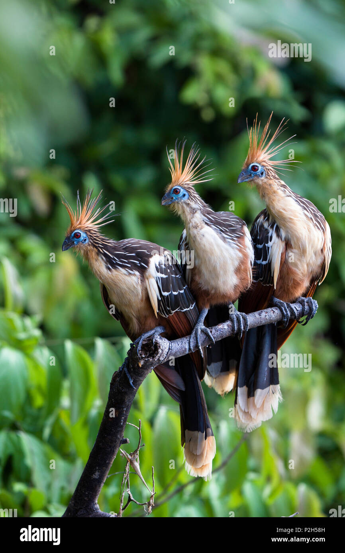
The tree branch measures 0.06 meters across.
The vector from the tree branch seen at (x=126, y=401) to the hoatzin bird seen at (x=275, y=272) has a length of 0.41 meters.
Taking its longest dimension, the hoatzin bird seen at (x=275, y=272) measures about 0.64 meters.
